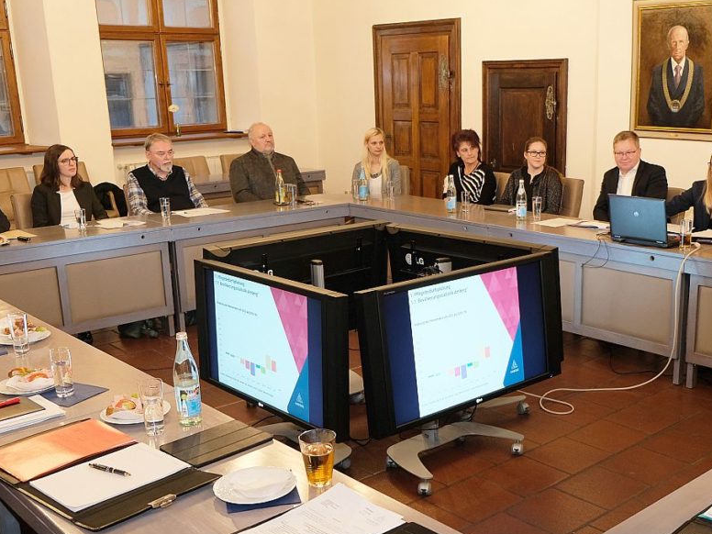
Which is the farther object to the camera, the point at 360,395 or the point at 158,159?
the point at 158,159

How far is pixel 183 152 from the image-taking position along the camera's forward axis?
8936 millimetres

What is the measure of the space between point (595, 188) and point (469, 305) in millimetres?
4375

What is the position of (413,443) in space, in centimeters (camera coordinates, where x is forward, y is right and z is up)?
(345, 25, -76)

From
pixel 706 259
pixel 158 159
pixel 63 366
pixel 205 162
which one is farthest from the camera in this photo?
pixel 205 162

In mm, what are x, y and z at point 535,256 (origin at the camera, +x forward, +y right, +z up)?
(3144, 707, 42)

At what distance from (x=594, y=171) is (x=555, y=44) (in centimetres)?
117

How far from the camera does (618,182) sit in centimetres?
535

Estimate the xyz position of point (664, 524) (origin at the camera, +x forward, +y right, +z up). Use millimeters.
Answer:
(1726, 666, -555)

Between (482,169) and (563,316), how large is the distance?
5.63 ft

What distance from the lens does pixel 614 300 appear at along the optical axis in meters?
4.56

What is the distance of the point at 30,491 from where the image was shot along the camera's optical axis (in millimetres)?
1977

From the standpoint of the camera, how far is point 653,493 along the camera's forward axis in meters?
3.22

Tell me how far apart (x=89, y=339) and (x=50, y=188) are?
1.10 metres

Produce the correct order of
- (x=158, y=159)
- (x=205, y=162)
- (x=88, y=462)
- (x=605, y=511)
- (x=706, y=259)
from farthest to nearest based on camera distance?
(x=205, y=162) → (x=158, y=159) → (x=706, y=259) → (x=605, y=511) → (x=88, y=462)

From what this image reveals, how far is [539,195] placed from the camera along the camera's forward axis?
5634 mm

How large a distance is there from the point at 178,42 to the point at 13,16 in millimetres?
1768

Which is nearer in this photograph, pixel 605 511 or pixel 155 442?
pixel 155 442

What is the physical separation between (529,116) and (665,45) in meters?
1.45

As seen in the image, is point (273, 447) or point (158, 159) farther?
point (158, 159)

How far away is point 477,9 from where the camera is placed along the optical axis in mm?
7612

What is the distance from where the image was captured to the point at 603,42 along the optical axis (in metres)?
6.60

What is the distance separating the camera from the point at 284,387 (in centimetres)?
267
